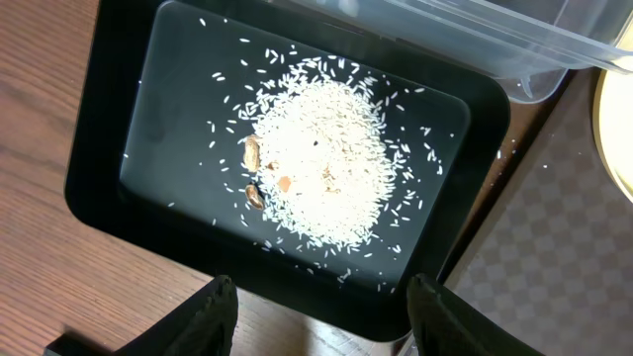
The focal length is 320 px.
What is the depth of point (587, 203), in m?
0.226
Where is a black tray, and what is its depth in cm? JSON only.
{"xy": [120, 198], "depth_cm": 27.3}
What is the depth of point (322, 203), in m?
0.249
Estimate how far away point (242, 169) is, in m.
0.255
